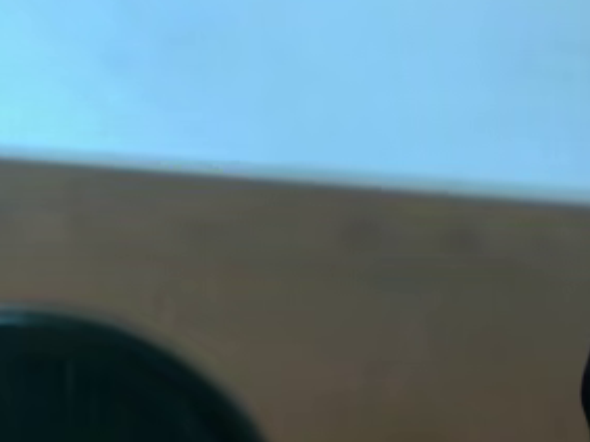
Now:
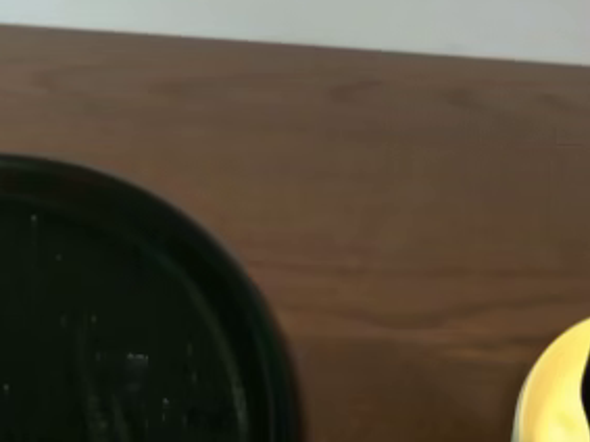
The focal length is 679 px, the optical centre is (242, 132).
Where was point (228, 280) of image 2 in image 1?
[248, 441]
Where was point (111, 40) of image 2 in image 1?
[138, 176]
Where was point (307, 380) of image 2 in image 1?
out of view
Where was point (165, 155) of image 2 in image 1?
[190, 302]
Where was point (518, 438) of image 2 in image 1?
out of view
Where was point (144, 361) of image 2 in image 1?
out of view
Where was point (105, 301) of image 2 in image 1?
out of view
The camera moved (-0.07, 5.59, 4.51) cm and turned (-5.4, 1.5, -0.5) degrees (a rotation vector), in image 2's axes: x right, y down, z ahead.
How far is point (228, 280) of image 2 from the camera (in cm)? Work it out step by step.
In image 1: (248, 441)
Lens distortion: small
Without the rotation = (248, 441) rotated by (5.4, -1.5, 0.5) degrees = (228, 367)
Parallax in y = 367 - 280 = 87 px
Pixels from centre = 367 - 132 = 235 px
Depth = (focal length · move down - pixels from centre · move ahead) / parallax = (679 · 5.59 - 235 · 4.51) / 87 = (3795.61 - 1059.85) / 87 = 2735.76 / 87 = 31.4 cm
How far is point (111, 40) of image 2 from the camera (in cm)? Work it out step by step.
In image 1: (138, 176)
Lens distortion: small
Without the rotation = (138, 176) rotated by (5.4, -1.5, 0.5) degrees = (120, 111)
Parallax in y = 111 - 40 = 71 px
Pixels from centre = 111 - 132 = -21 px
Depth = (focal length · move down - pixels from centre · move ahead) / parallax = (679 · 5.59 - (-21) · 4.51) / 71 = (3795.61 - (-94.71)) / 71 = 3890.32 / 71 = 54.8 cm
